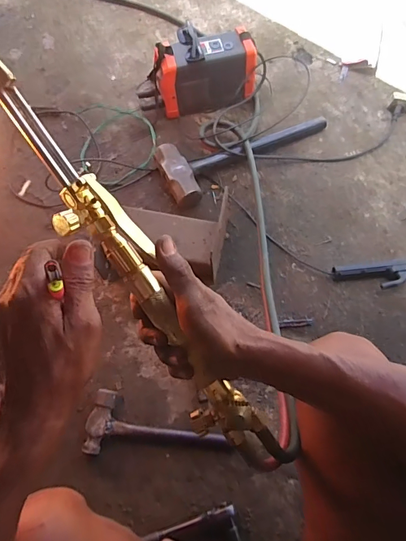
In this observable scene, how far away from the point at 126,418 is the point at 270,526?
11.54 inches

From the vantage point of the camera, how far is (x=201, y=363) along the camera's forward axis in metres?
0.382

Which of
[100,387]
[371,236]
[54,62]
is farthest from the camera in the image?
[54,62]

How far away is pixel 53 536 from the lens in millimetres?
369

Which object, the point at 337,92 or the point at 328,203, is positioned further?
the point at 337,92

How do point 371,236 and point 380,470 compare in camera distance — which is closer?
point 380,470

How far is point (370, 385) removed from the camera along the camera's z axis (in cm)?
34.0

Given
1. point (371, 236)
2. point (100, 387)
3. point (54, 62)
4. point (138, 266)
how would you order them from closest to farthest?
point (138, 266)
point (100, 387)
point (371, 236)
point (54, 62)

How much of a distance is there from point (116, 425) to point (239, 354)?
0.457 metres

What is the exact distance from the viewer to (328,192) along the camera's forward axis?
893 millimetres

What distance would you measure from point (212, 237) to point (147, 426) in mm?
356

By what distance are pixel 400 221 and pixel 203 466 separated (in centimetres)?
63.1

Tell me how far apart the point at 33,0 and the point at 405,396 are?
153.5 cm

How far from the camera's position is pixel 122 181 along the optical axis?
3.096 feet

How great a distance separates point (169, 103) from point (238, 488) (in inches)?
32.91

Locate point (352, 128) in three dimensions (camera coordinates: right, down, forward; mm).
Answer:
(383, -365, 969)

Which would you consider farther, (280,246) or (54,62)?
(54,62)

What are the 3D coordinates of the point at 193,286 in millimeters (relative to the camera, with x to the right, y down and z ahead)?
(-8, 12, 339)

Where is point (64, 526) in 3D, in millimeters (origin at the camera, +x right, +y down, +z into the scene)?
(-124, 227, 380)

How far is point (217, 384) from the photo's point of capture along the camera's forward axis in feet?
1.267

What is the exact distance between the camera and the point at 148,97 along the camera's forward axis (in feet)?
3.413

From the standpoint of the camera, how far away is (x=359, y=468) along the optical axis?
0.386 m

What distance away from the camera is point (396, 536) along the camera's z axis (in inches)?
15.35
